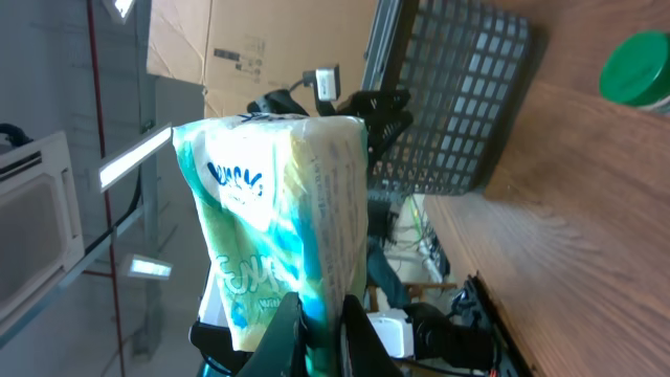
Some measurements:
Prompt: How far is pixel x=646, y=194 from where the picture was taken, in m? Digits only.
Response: 0.36

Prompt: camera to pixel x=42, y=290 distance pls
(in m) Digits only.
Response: 2.12

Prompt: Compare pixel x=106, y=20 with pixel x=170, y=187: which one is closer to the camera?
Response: pixel x=106, y=20

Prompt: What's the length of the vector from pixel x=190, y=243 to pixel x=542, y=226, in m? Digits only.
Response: 4.41

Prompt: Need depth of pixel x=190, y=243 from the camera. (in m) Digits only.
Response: 4.31

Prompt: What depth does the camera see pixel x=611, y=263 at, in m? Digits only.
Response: 0.39

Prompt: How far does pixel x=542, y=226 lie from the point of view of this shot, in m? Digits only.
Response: 0.51

